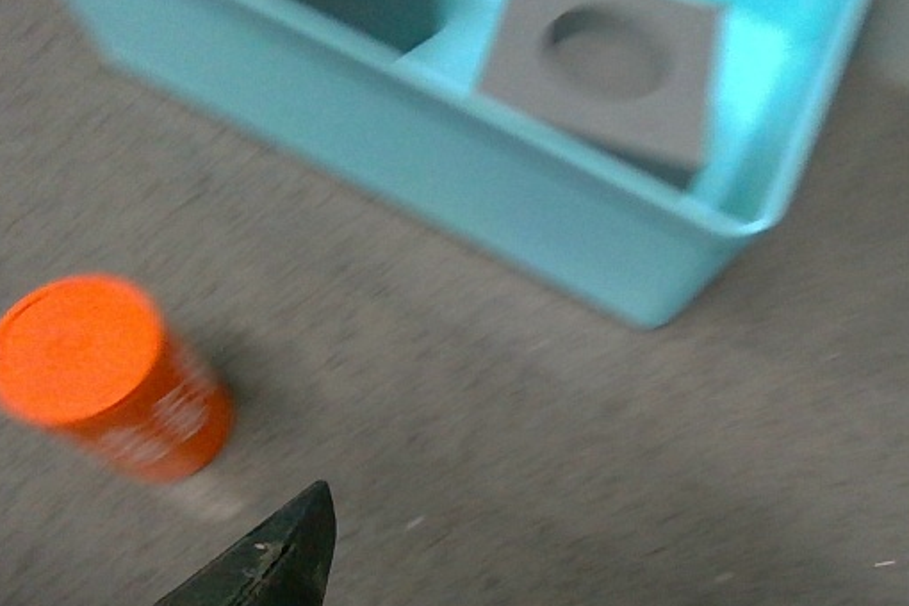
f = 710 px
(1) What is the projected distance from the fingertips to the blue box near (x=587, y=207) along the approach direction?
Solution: 15.1 cm
